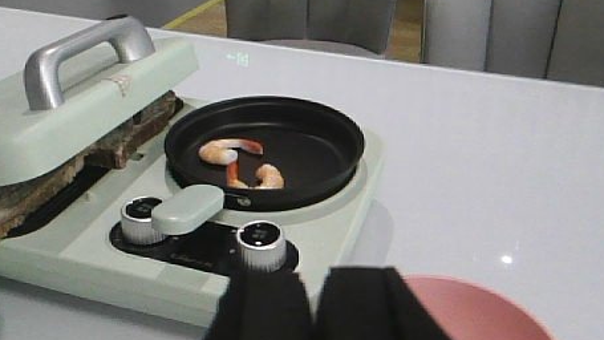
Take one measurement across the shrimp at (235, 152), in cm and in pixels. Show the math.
Physical size ≈ 5.4 cm
Edges: (198, 152), (262, 152)
Size in pixels = 262 - 198 = 64 px
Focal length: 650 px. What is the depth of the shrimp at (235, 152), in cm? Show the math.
Distance = focal length · physical size / size in pixels = 650 · 5.4 / 64 = 54.8 cm
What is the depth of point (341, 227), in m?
0.461
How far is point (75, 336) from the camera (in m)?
0.443
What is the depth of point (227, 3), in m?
1.723
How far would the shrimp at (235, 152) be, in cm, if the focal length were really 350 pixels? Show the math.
Distance = focal length · physical size / size in pixels = 350 · 5.4 / 64 = 29.5 cm
